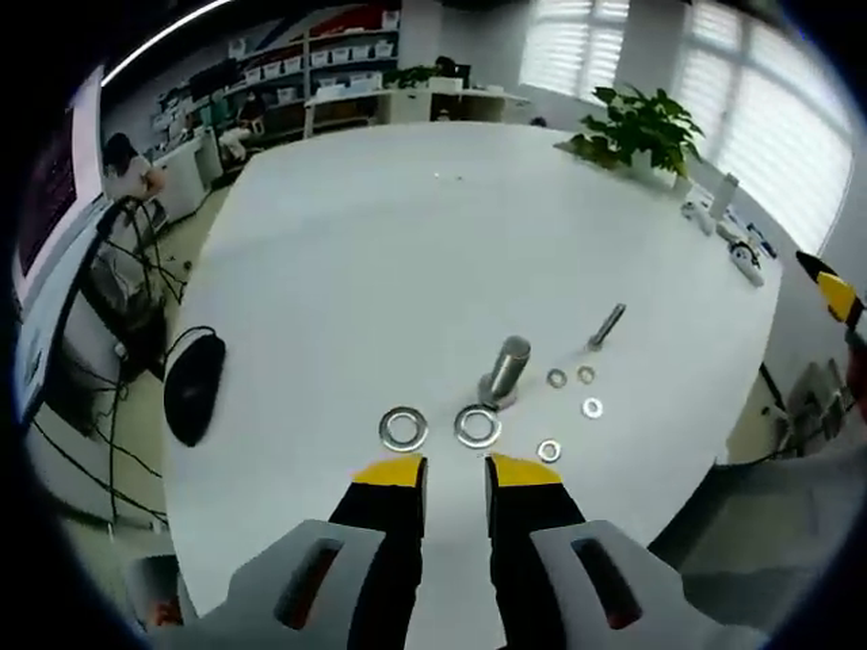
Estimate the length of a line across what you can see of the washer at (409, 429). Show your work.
Physical span ~ 3.6 cm
Endpoints: (379, 429), (427, 429)
Span in the image = 427 - 379 = 48 px
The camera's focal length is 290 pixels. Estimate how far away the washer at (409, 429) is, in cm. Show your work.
Depth = focal length * physical span / span in the image = 290 * 3.6 / 48 = 21.8 cm
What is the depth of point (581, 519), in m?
0.061
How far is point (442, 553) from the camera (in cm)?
15.1
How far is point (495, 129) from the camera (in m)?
0.853
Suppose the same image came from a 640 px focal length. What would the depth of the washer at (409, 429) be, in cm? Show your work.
Depth = focal length * physical span / span in the image = 640 * 3.6 / 48 = 48.0 cm
